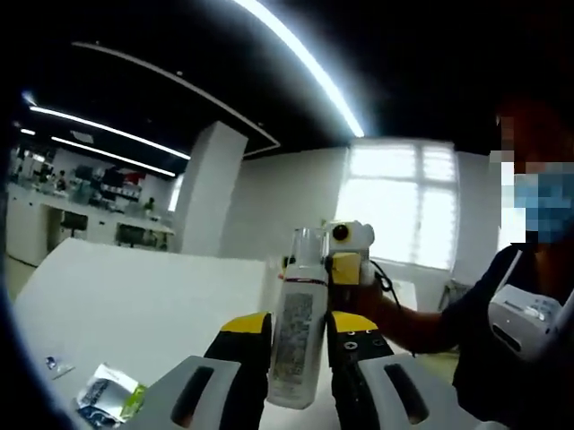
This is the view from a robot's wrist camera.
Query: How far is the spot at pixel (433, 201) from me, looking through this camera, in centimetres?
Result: 201.8 centimetres.
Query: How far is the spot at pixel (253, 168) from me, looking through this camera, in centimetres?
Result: 396.7 centimetres.
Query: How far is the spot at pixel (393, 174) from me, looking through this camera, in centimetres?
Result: 238.7 centimetres.
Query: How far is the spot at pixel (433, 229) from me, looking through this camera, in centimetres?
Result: 197.3 centimetres.
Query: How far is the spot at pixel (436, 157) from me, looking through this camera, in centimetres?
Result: 203.4 centimetres.
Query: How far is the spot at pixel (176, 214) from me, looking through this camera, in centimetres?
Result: 267.2 centimetres.
